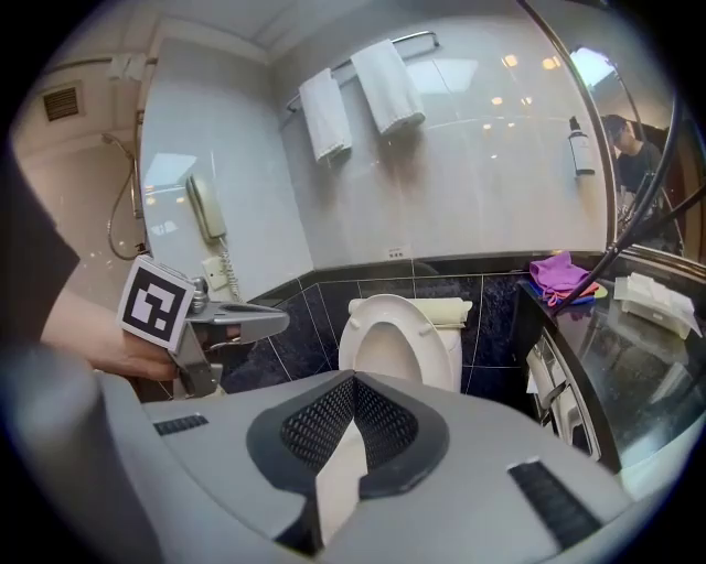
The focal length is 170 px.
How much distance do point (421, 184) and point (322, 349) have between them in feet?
2.735

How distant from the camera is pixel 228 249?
1.493 feet

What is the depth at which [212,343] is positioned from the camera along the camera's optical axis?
14.4cm

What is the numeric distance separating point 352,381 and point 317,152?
25.00 inches

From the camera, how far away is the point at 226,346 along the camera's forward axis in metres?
0.160

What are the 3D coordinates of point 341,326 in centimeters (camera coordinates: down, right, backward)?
(20.2, -6.7, -85.6)

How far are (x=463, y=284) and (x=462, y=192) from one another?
11.44 inches

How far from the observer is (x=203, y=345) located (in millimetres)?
137

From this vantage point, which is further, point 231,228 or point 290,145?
point 290,145

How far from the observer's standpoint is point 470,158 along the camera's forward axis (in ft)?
1.132

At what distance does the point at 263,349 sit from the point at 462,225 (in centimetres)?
79.1

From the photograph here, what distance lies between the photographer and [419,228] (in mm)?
501

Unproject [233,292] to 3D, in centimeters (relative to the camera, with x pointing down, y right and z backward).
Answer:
(1.4, -38.6, -46.5)

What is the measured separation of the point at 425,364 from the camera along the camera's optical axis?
0.421m

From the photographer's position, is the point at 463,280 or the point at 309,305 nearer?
the point at 463,280

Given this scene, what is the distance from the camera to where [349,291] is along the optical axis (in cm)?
73.8

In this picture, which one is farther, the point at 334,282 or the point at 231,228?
the point at 334,282

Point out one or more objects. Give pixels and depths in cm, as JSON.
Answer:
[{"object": "seat", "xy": [393, 335], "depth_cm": 45.5}]
